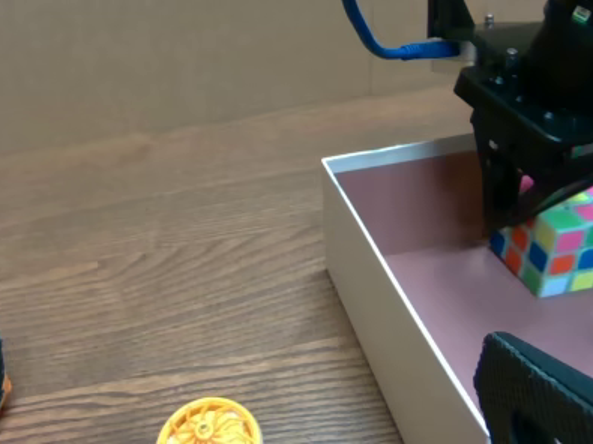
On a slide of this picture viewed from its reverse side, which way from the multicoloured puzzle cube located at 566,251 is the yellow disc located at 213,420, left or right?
right

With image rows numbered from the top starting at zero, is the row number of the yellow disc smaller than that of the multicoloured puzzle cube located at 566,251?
no

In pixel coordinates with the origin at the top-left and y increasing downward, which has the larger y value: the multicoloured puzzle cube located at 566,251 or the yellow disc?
the yellow disc

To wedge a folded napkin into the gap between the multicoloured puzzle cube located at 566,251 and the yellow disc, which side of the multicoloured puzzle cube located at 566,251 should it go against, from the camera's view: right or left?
left

